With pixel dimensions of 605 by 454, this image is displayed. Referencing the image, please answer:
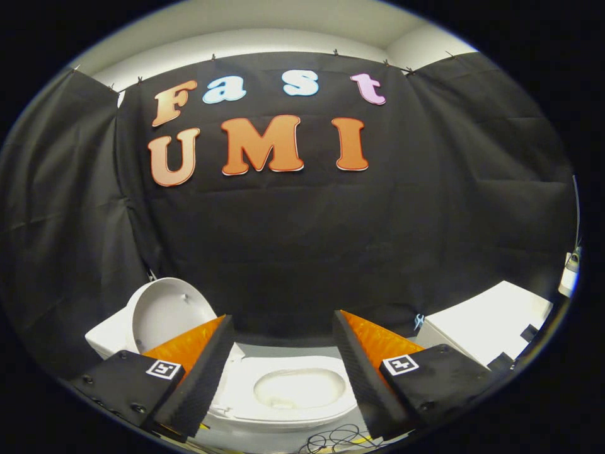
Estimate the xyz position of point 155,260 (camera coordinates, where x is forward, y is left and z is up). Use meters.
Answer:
(0.992, 0.868, -0.224)

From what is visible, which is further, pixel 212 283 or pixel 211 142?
pixel 212 283

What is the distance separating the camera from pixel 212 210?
0.982 meters

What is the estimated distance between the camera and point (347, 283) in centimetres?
108.6

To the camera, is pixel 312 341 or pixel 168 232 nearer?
pixel 168 232

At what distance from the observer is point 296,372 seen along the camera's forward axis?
521 millimetres

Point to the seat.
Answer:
(246, 394)

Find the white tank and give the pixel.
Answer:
(106, 337)

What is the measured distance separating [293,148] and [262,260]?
0.680 m

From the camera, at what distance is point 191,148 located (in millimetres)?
918

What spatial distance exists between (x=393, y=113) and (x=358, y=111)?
260mm

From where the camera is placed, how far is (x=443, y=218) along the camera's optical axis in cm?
108.2

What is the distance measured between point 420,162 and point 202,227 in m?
1.337

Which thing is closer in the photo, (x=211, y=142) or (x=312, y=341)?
(x=211, y=142)

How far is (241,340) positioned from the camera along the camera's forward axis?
1139 millimetres

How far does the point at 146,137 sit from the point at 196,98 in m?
0.417

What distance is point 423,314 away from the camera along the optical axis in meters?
1.140

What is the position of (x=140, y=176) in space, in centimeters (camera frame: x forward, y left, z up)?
(93.2, 97.0, 37.2)

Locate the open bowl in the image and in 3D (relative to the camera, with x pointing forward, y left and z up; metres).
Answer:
(300, 388), at (0.489, -0.011, -0.622)

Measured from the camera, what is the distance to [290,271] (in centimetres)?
105.8
